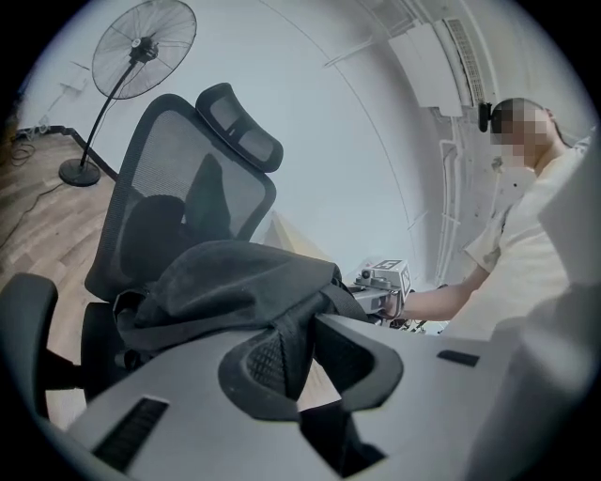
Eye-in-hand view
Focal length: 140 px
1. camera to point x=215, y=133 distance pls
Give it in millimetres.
328
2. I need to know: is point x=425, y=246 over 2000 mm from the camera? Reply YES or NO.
YES
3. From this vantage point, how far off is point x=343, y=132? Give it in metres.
1.132
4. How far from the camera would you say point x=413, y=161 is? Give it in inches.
60.3
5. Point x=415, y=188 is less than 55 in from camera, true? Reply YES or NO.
NO
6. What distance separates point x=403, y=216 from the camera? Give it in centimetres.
200.0
